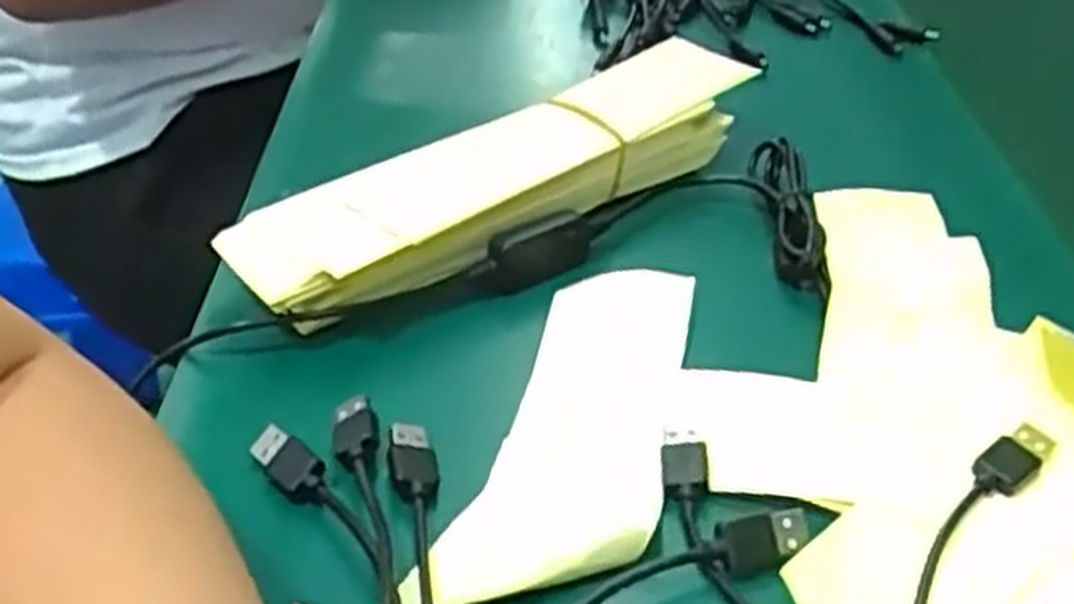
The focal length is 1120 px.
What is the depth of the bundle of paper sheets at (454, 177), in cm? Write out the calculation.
Edges: (243, 285), (759, 71)
True size ≈ 23.5 cm
Apparent size = √((759 − 243)² + (285 − 71)²) = 559 px
Depth = focal length × true size / apparent size = 1120 × 23.5 / 559 = 47.1 cm
